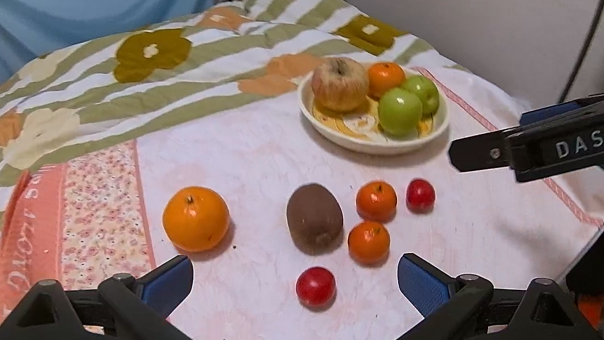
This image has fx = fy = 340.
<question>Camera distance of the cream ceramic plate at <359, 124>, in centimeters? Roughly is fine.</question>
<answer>43 centimeters</answer>
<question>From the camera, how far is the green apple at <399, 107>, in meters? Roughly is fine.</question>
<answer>0.38 meters</answer>
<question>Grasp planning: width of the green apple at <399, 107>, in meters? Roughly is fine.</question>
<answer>0.05 meters</answer>
